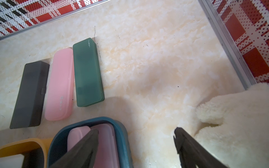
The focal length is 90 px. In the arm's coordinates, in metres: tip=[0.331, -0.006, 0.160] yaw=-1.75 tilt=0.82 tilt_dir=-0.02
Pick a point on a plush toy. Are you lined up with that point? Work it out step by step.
Plush toy: pixel (232, 124)
Going straight down, the gripper lands at: (147, 126)
Error right in the picture ≈ 0.133 m
Error up in the picture ≈ 0.010 m
Picture right, in the arm's axes = (cos(yaw), sin(yaw)) = (cos(-1.75), sin(-1.75)) = (-0.178, -0.984)
Picture up, in the arm's axes = (-sin(yaw), cos(yaw)) = (0.984, -0.178)
Move = error right × picture right + error up × picture up = 0.133 × (-0.178, -0.984) + 0.010 × (0.984, -0.178) = (-0.014, -0.133) m
Target = tip + move = (0.331, -0.006) + (-0.014, -0.133) = (0.317, -0.139) m
Distance to move = √((-0.014)² + (-0.133)²) = 0.134 m
Lined up (within 0.02 m)? 0.134 ≥ 0.02, so no
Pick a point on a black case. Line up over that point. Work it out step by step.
Black case: pixel (29, 95)
Going straight down, the gripper lands at: (147, 126)
Error right in the picture ≈ -0.367 m
Error up in the picture ≈ 0.082 m
Picture right, in the arm's axes = (cos(yaw), sin(yaw)) = (cos(-1.75), sin(-1.75)) = (-0.178, -0.984)
Picture up, in the arm's axes = (-sin(yaw), cos(yaw)) = (0.984, -0.178)
Move = error right × picture right + error up × picture up = -0.367 × (-0.178, -0.984) + 0.082 × (0.984, -0.178) = (0.146, 0.347) m
Target = tip + move = (0.331, -0.006) + (0.146, 0.347) = (0.477, 0.341) m
Distance to move = √(0.146² + 0.347²) = 0.376 m
Lined up before moving (within 0.02 m)? 0.376 ≥ 0.02, so no
